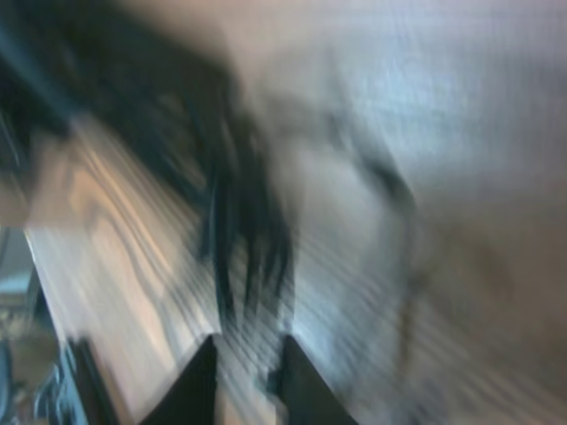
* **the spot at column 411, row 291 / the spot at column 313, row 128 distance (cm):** 10.0
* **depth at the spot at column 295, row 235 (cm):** 20.8
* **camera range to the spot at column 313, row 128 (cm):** 21.1
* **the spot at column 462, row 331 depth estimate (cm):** 14.5
